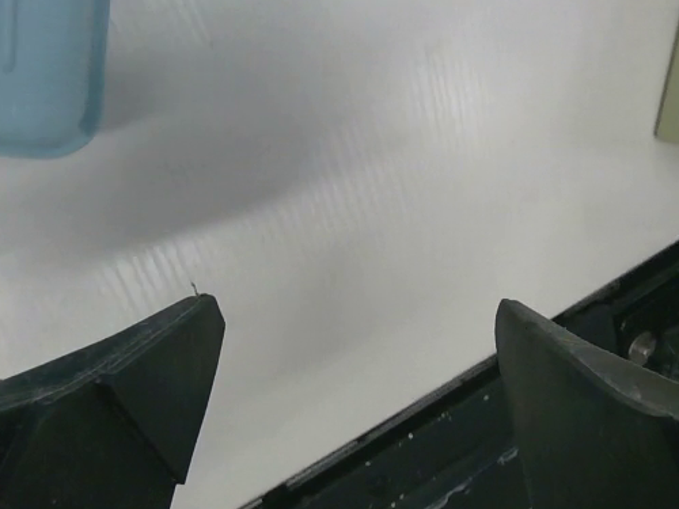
the depth at the point at (329, 262) (centimetres)? Just the number.
25.8
What's the distance to the point at (666, 443) from the camera position (centimetres)? Just the number.
6.0
how far away is the point at (79, 145) from the camera in this shot
Give it in centimetres. Just the number.
19.9
Find the distance between the point at (359, 158) and the camera. Give it in centimetres. Just the number.
24.7
Give an estimate of the distance between the point at (666, 443) and the point at (79, 145). Give it in centimetres. Just the number.
20.1
